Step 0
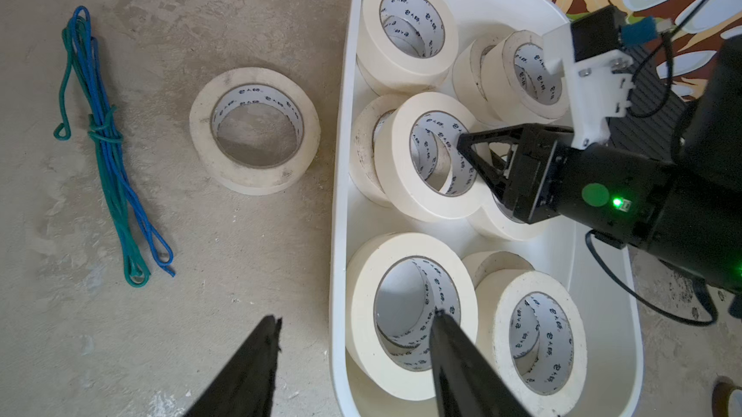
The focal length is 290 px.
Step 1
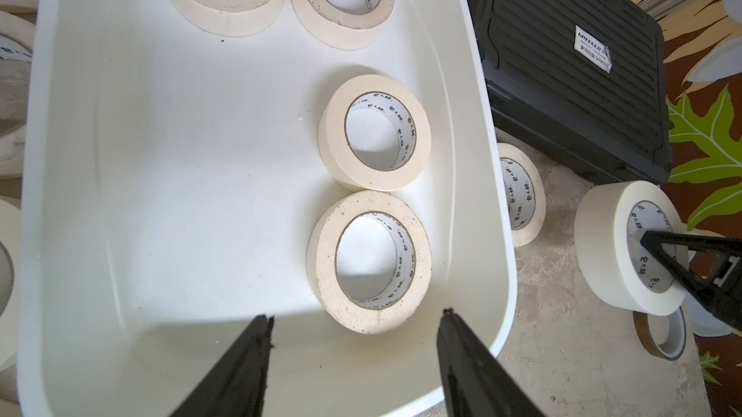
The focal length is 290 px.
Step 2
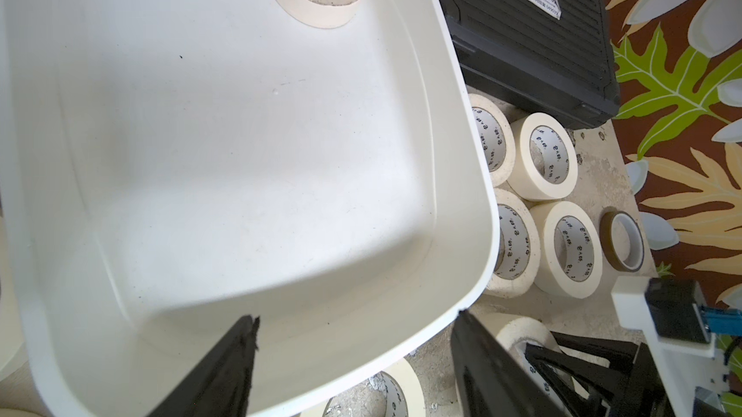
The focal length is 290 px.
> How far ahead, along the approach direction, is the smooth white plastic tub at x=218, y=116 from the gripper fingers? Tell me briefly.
Roughly 20.6 cm ahead of the tips.
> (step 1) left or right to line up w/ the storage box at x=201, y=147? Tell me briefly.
It's left for the storage box at x=201, y=147.
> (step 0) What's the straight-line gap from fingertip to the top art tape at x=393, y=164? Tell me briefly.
16.9 cm away.
